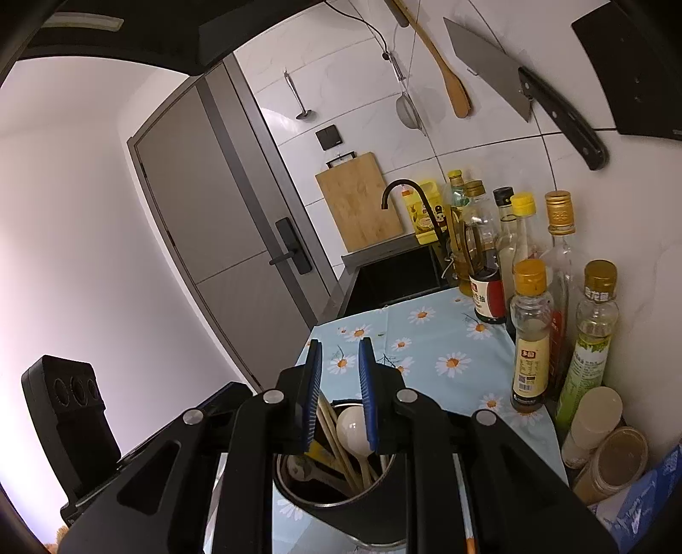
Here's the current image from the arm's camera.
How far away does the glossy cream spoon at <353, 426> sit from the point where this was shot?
19.2 centimeters
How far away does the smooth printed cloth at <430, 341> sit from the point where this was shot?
47.5 centimeters
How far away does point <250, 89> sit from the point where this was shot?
90.4 centimeters
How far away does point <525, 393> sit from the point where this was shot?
23.2 centimeters
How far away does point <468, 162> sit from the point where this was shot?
53.1 centimeters
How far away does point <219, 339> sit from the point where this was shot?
156.5 centimeters
